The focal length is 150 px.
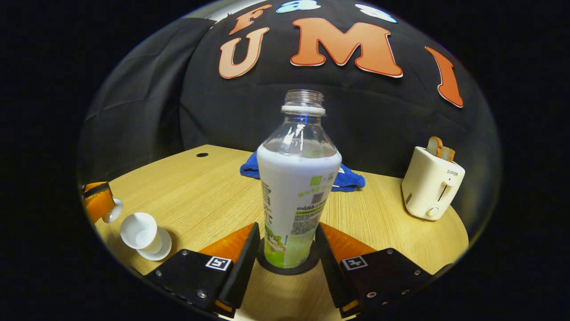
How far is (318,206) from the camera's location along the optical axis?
0.257ft

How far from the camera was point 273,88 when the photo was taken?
0.337 m

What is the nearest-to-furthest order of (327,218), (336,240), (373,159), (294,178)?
1. (294,178)
2. (336,240)
3. (327,218)
4. (373,159)

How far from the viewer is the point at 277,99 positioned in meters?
0.349

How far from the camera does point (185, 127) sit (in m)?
0.582

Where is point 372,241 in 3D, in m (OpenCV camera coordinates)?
(0.114, 0.115, 0.133)

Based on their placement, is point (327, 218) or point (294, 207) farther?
point (327, 218)

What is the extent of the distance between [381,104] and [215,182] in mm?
416

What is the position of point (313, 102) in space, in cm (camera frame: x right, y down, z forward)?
(1.5, -3.8, 7.1)

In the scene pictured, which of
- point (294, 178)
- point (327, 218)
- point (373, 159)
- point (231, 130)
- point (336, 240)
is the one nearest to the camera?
point (294, 178)

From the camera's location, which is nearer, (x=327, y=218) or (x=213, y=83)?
(x=327, y=218)

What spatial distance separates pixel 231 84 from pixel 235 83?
0.068 ft

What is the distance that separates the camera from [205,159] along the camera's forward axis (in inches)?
15.30

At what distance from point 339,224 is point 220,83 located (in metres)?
0.587

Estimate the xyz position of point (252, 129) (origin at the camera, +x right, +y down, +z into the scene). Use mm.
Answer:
(-104, -126, 426)

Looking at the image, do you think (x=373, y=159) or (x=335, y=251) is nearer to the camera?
(x=335, y=251)

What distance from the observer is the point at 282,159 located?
0.064 m

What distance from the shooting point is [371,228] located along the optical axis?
0.158 metres

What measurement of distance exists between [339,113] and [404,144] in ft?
0.627

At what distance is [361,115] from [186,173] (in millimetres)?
449

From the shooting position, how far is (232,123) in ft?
1.481

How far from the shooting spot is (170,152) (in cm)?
55.8

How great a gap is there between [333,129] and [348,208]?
21.5cm
